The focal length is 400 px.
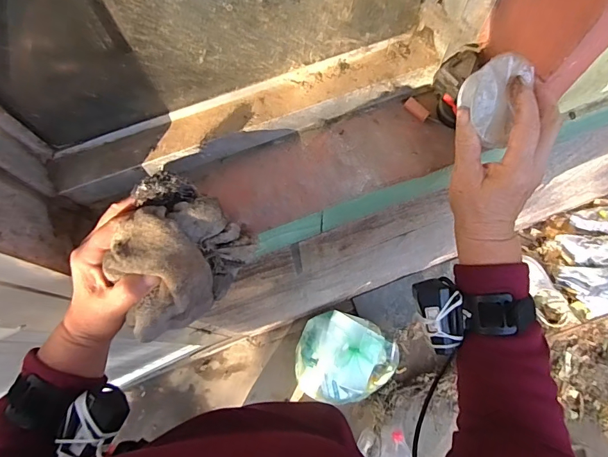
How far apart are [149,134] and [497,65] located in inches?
12.71

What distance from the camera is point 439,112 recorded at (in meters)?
0.444

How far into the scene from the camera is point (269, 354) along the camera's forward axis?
1334mm

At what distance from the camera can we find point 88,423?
0.339 meters

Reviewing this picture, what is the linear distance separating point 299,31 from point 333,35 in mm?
38

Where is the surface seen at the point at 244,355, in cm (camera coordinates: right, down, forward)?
(-19.8, 42.2, 133.0)

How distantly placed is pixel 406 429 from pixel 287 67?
3.864 ft

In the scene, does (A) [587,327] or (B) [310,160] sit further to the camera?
(A) [587,327]

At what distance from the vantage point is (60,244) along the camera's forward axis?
0.376 metres

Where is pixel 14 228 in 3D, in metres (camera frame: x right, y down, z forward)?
(-0.231, 0.000, 0.318)

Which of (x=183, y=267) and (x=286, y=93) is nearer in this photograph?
(x=183, y=267)

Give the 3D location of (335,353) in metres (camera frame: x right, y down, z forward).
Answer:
(0.089, 0.348, 1.112)

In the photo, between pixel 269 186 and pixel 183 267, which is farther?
pixel 269 186

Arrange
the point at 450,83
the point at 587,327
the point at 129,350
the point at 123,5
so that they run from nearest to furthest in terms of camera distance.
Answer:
the point at 123,5, the point at 450,83, the point at 129,350, the point at 587,327

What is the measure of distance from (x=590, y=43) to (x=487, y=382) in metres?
0.297

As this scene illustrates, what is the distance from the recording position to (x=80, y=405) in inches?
13.47

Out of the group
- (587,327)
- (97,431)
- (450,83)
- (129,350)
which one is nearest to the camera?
(97,431)

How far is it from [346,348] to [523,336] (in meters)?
0.820

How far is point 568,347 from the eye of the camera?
1331 mm

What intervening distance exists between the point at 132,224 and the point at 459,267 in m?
0.303

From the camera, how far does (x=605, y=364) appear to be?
4.370 ft

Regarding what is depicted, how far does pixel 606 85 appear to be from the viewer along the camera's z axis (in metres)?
0.418

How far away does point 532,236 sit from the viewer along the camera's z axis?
4.577ft
